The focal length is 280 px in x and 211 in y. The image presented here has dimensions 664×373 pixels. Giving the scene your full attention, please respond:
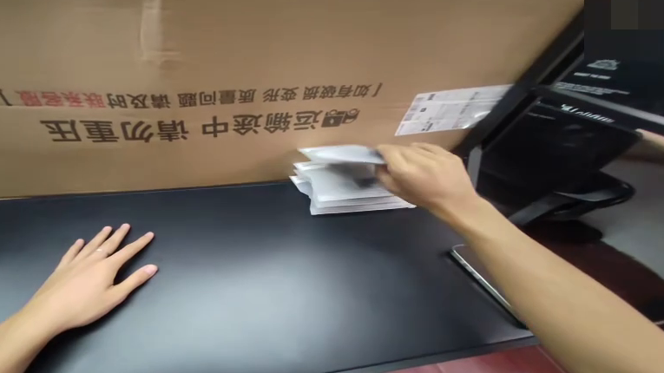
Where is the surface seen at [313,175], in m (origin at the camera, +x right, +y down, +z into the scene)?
(-0.034, -0.024, 0.485)

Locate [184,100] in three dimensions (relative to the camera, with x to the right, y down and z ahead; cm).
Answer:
(-18.2, -14.7, 32.0)

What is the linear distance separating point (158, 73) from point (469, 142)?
57.9 cm

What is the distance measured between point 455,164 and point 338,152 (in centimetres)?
14.6

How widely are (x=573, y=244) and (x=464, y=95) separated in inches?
97.85

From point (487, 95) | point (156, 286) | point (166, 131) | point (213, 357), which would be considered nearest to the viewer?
point (213, 357)

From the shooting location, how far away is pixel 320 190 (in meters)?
0.468

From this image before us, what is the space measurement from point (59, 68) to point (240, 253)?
0.383 metres

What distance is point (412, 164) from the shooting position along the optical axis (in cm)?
40.1

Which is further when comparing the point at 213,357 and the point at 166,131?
the point at 166,131

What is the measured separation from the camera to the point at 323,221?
0.546m

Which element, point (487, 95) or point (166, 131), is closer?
point (166, 131)

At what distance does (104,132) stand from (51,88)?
0.274 feet

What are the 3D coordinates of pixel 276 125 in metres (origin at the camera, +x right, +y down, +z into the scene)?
(-0.087, -0.126, 0.431)

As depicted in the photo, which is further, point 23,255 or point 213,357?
point 23,255

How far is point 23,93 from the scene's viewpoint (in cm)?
23.7

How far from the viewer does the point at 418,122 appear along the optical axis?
1.883 ft

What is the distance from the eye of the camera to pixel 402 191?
424mm

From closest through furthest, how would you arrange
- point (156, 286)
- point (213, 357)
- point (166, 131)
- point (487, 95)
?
point (213, 357) < point (156, 286) < point (166, 131) < point (487, 95)

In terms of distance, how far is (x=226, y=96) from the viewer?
349mm

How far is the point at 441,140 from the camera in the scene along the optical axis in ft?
2.106

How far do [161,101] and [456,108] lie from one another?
0.495 meters

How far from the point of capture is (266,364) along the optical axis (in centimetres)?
28.2
